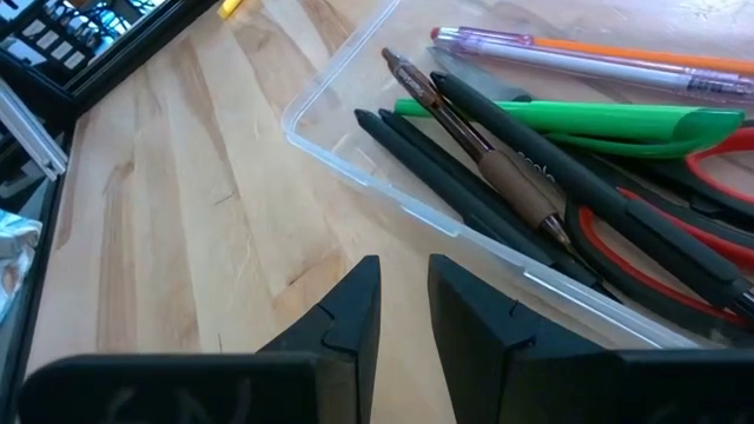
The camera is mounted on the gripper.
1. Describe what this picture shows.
A black two-fingered gripper is held over a wooden surface beside a clear plastic container holding assorted pens and black-and-red scissors.
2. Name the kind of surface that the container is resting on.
It rests on a light wooden surface with visible grain.
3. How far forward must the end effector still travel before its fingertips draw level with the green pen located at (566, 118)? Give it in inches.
1.6 in
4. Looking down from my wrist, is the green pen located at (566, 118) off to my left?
nope
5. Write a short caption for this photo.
A gripper beside a clear bin of pens and scissors.
